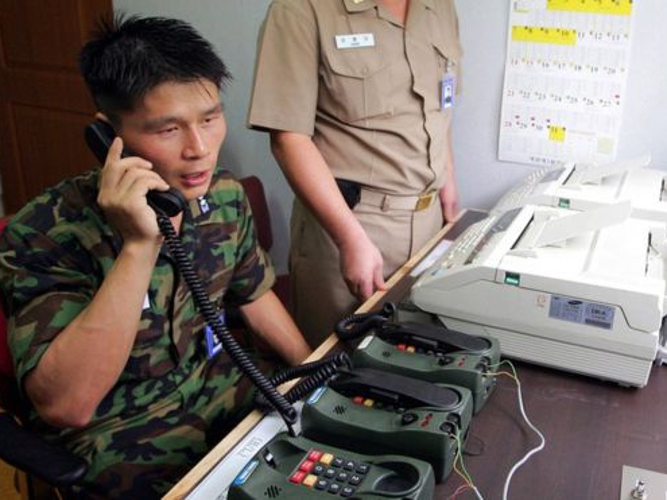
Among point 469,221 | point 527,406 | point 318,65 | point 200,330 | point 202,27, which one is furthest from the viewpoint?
point 202,27

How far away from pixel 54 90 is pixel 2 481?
175cm

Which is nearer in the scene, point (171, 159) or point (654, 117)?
point (171, 159)

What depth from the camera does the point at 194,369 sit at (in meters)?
1.25

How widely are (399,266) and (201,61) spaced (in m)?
0.88

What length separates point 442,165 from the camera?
5.75 ft

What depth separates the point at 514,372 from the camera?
111 cm

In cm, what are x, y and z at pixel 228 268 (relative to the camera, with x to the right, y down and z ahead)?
(-22, 4, 131)

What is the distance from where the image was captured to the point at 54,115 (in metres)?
3.02

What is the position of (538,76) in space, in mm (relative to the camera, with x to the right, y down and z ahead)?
(620, -526, 1836)

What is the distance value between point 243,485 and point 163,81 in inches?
25.5

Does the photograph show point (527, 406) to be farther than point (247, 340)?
No

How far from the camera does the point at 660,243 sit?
1.22 metres

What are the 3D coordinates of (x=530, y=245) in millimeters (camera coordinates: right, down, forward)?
(372, -8, 1149)

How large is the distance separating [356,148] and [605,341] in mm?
833

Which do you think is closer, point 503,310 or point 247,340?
point 503,310

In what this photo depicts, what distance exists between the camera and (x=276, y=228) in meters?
2.44

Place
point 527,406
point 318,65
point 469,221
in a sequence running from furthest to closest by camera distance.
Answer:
point 469,221 > point 318,65 > point 527,406

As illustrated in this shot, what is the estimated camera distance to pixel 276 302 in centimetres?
143

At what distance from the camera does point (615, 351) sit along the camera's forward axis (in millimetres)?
1022

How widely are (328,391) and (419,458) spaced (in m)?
0.17

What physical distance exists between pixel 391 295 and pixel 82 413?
2.22 feet

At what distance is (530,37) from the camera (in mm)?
1809
